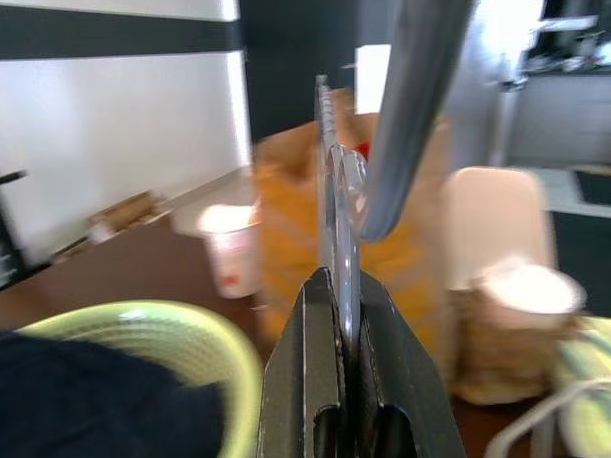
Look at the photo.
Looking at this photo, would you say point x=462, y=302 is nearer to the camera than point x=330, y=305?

No

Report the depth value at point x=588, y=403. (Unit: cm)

Estimated at 36.9 centimetres.

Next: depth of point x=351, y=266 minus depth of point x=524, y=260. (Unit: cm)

My estimate is -33.1 centimetres.

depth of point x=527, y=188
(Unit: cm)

Its depth is about 94.9 centimetres.

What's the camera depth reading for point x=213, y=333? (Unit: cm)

I'd estimate 39.8 centimetres.

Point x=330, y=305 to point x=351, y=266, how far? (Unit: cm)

0.9 centimetres or so.

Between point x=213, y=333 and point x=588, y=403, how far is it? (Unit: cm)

The distance is about 35.1 centimetres.

